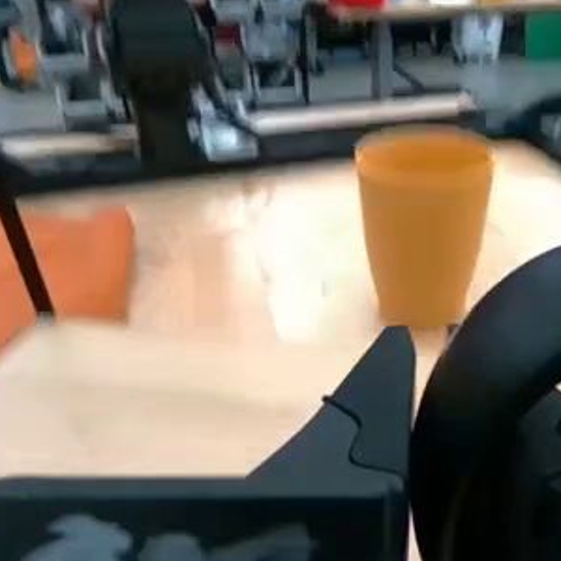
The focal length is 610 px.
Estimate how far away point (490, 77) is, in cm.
391.0
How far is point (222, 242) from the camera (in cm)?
46.3
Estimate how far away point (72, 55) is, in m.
1.947
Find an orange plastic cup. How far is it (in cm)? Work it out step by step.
Location: (434, 152)
Endpoints: (364, 227), (483, 227)
Apparent size = 483 - 364 = 119 px
Actual size ≈ 6.5 cm
Depth = focal length * actual size / apparent size = 610 * 6.5 / 119 = 33.3 cm
